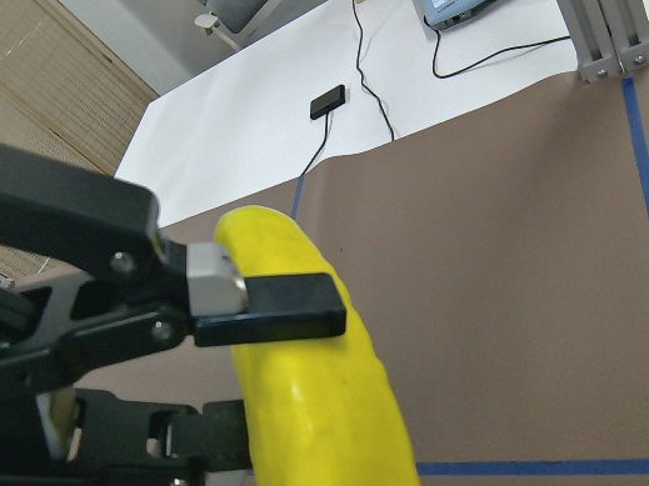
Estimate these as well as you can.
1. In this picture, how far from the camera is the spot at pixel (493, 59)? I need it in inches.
Around 34.3 inches
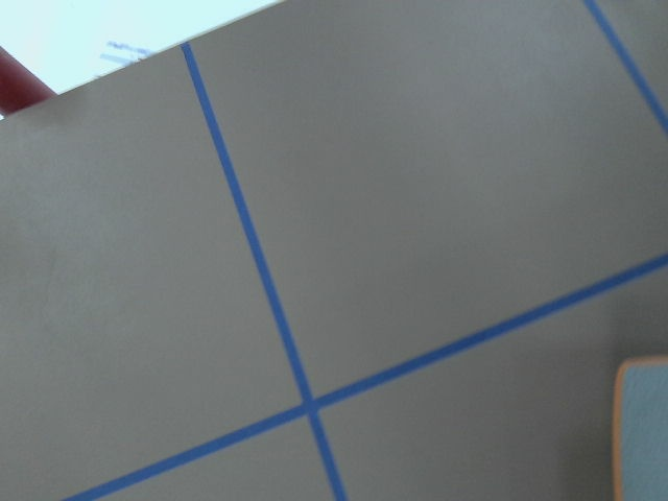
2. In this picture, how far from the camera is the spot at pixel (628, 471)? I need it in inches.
Around 13.6 inches
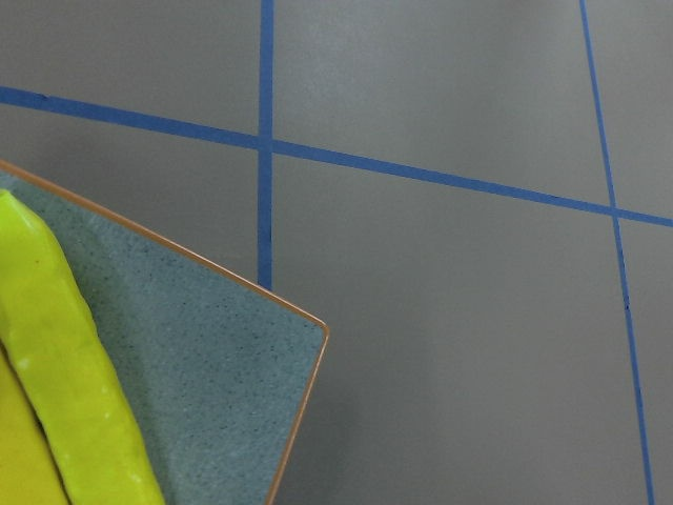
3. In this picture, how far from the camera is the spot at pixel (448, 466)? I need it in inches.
Around 14.5 inches
